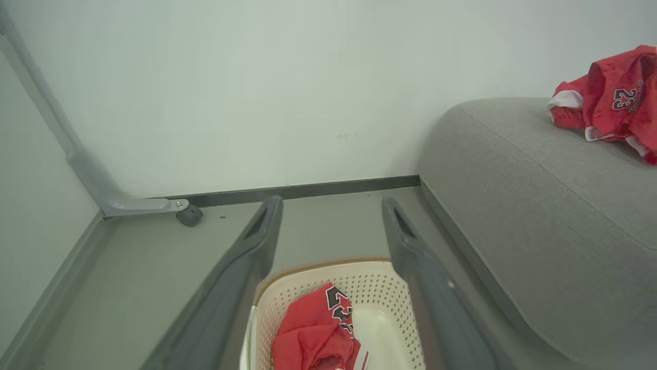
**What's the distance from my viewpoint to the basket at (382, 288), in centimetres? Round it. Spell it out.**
Fifty-two centimetres

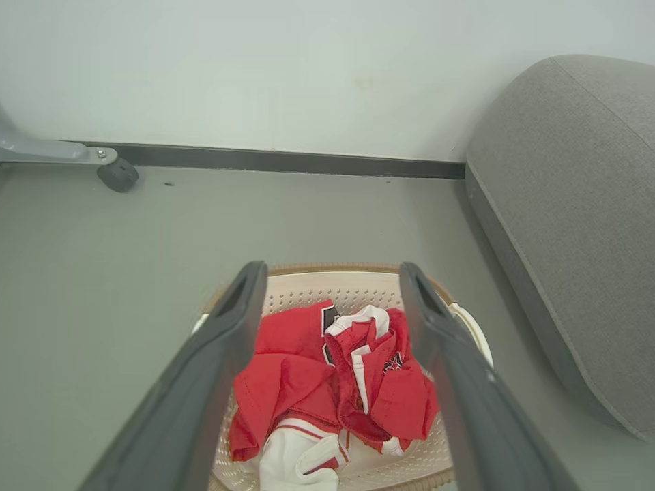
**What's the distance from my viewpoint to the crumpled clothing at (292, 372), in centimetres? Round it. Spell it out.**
Forty-one centimetres

